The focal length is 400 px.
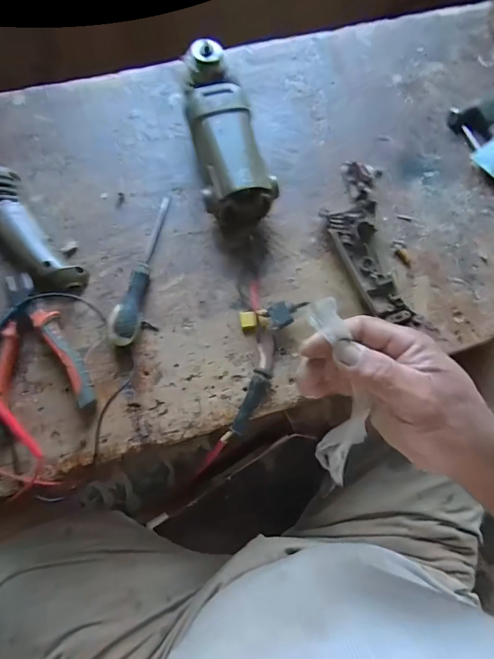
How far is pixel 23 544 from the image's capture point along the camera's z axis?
40.4 centimetres

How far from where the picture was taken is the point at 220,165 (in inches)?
16.75

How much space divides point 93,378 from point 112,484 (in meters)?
0.755

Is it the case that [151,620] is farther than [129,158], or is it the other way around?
[129,158]

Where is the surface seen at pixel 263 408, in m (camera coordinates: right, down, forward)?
(0.016, 0.078, 0.396)

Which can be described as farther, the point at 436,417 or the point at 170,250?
the point at 170,250

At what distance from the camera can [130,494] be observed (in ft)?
3.352

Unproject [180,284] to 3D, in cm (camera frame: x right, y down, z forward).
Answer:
(-7.2, -4.8, 43.3)

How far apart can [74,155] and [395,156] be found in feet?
1.294

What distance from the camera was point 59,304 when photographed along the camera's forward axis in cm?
41.9

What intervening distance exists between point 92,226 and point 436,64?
1.688 ft

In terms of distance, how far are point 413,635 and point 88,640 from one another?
321 mm

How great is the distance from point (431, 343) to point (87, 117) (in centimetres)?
48.8

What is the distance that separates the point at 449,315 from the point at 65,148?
1.614ft

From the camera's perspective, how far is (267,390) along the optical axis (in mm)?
401

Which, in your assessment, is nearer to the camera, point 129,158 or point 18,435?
point 18,435

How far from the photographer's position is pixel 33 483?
1.196ft

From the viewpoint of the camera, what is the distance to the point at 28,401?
38.6 centimetres

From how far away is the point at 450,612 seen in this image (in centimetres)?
27.6

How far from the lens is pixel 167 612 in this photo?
17.04 inches

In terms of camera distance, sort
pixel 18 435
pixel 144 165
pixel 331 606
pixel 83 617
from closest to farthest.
pixel 331 606, pixel 18 435, pixel 83 617, pixel 144 165

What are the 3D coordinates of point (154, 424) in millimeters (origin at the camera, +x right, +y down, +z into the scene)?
(-90, 92, 388)

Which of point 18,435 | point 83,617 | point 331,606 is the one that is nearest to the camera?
point 331,606
